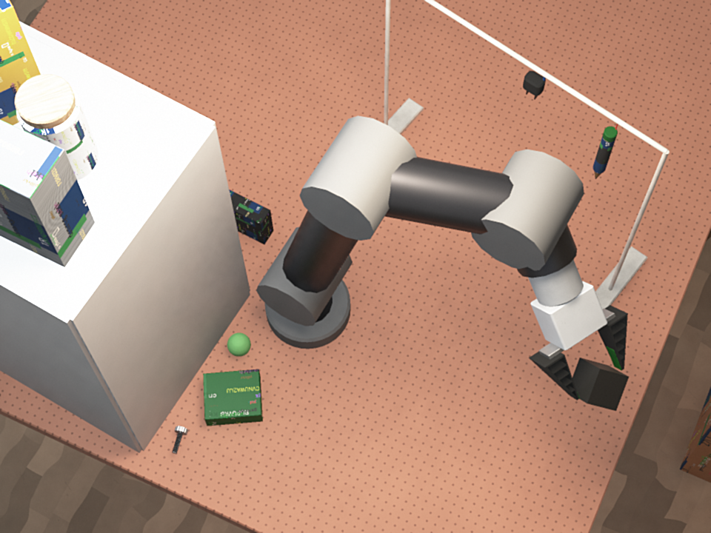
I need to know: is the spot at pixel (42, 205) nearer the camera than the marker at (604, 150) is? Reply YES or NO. YES
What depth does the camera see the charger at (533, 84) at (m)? 1.63 m
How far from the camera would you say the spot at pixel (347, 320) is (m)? 1.92 m
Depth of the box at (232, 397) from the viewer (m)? 1.85 m
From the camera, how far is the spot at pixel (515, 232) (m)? 1.45 m
